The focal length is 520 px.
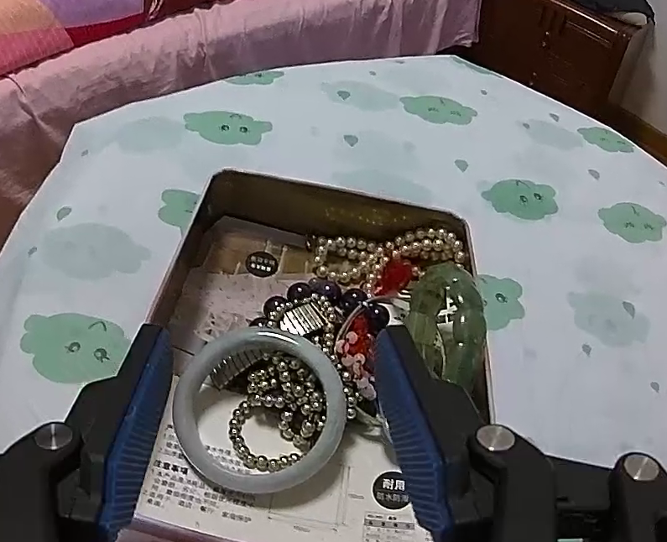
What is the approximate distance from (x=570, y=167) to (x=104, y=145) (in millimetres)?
385

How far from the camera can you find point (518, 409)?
258 millimetres

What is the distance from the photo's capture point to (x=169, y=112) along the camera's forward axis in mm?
372

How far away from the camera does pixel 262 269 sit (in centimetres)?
29.3

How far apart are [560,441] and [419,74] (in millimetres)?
364

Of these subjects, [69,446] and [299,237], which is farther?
[299,237]

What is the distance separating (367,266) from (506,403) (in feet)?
0.365

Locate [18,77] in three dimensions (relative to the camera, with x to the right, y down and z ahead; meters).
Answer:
(-0.482, -0.289, 0.645)

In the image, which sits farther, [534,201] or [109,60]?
[109,60]

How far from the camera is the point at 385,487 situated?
0.710ft

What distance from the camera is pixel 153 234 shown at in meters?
0.292

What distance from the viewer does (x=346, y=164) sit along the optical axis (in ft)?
1.222

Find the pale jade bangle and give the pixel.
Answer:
[199,372]

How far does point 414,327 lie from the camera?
23.5 cm

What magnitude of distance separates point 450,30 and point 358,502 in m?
1.557

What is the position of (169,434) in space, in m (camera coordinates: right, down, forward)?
(-0.070, 0.074, 0.212)

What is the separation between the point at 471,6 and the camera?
1.464 metres

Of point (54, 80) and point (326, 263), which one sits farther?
point (54, 80)
